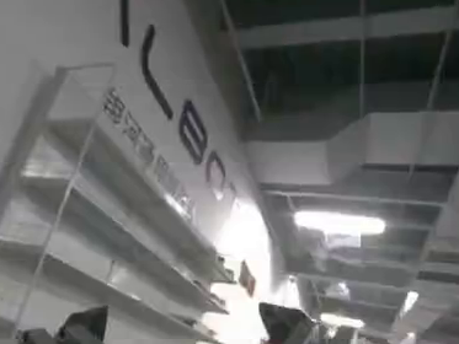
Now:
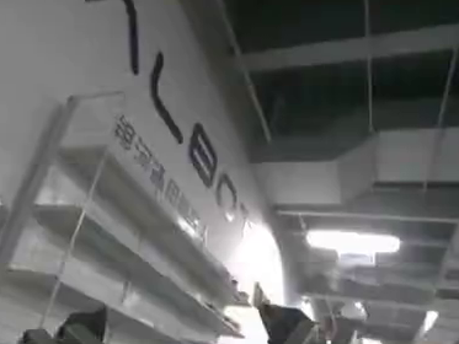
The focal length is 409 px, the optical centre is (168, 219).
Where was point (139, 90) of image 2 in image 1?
[129, 63]
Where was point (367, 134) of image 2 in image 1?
[357, 116]
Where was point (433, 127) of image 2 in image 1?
[423, 110]
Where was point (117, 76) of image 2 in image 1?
[107, 48]
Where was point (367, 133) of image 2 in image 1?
[358, 115]
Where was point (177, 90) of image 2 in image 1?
[169, 64]
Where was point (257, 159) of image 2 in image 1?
[248, 137]
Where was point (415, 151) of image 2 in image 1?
[404, 134]
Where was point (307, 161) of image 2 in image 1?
[297, 141]
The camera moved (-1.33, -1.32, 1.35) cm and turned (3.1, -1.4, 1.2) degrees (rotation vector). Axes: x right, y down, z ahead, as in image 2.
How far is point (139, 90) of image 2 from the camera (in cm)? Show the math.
Same point in image 1: (129, 63)
Lens distortion: small
Without the rotation = (129, 63) rotated by (-3.1, 1.4, -1.2) degrees = (137, 89)
Parallax in x = 137 − 139 = -2 px, too small to triangulate
Depth by eye ≈ 271.6 cm
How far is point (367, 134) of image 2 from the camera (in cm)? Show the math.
Same point in image 1: (357, 116)
Lens distortion: small
Without the rotation = (357, 116) rotated by (-3.1, 1.4, -1.2) degrees = (365, 134)
Parallax in x = 365 − 367 = -2 px, too small to triangulate
Depth by eye ≈ 462.6 cm
